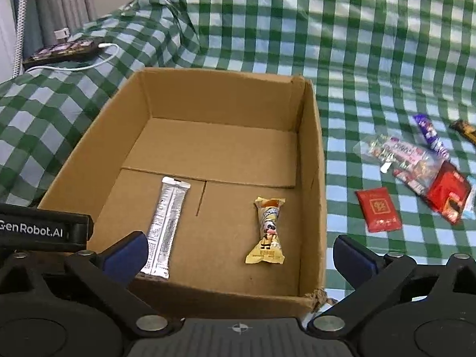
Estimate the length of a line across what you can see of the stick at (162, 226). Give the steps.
Physical size ≈ 3.3 cm
Endpoints: (150, 224), (176, 230)
Size in pixels = sqrt((176 - 150)^2 + (230 - 224)^2) = 27 px
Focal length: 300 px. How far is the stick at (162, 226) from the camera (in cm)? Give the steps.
Depth = focal length * physical size / size in pixels = 300 * 3.3 / 27 = 36.7 cm
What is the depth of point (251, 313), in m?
0.22
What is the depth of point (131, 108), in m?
0.45
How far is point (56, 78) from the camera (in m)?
0.40
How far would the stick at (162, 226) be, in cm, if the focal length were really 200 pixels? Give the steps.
Depth = focal length * physical size / size in pixels = 200 * 3.3 / 27 = 24.4 cm
